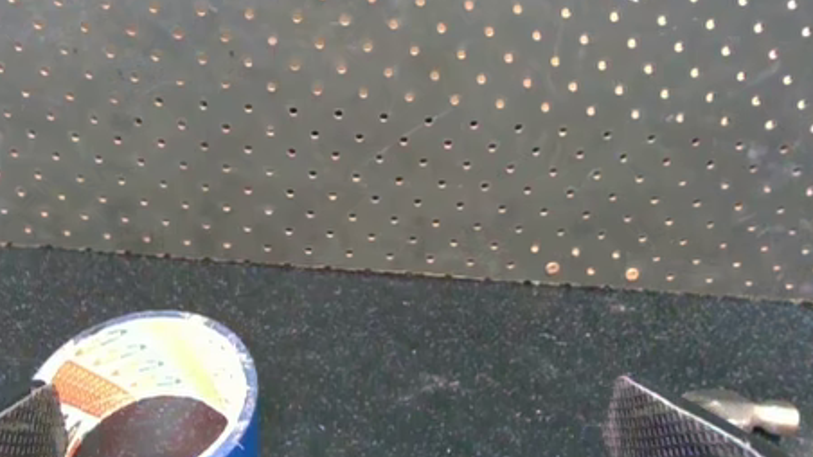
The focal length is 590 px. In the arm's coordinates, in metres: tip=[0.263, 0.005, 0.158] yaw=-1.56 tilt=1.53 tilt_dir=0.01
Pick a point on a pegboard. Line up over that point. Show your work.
Pegboard: pixel (358, 114)
Going straight down, the gripper lands: below the picture
Gap right in the picture: about 0.011 m
Gap up in the picture: about 0.246 m
Picture right, in the arm's axes = (cos(yaw), sin(yaw)) = (cos(-1.56), sin(-1.56)) = (0.011, -1.000)
Picture up, in the arm's axes = (-sin(yaw), cos(yaw)) = (1.000, 0.011)
Move = gap right * picture right + gap up * picture up = 0.011 * (0.011, -1.000) + 0.246 * (1.000, 0.011) = (0.246, -0.008) m
New position = tip + move = (0.263, 0.005) + (0.246, -0.008) = (0.509, -0.003) m
Length of the move = sqrt(0.246^2 + (-0.008)^2) = 0.246 m
Lined up already (within 0.02 m)? 0.246 >= 0.02, so no
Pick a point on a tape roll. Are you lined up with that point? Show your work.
Tape roll: pixel (153, 418)
Going straight down, the gripper lands: below the picture
Gap right in the picture: about -0.078 m
Gap up in the picture: about 0.115 m
Picture right, in the arm's axes = (cos(yaw), sin(yaw)) = (cos(-1.56), sin(-1.56)) = (0.011, -1.000)
Picture up, in the arm's axes = (-sin(yaw), cos(yaw)) = (1.000, 0.011)
Move = gap right * picture right + gap up * picture up = -0.078 * (0.011, -1.000) + 0.115 * (1.000, 0.011) = (0.114, 0.079) m
New position = tip + move = (0.263, 0.005) + (0.114, 0.079) = (0.377, 0.084) m
Length of the move = sqrt(0.114^2 + 0.079^2) = 0.139 m
Lined up (within 0.02 m)? 0.139 >= 0.02, so no
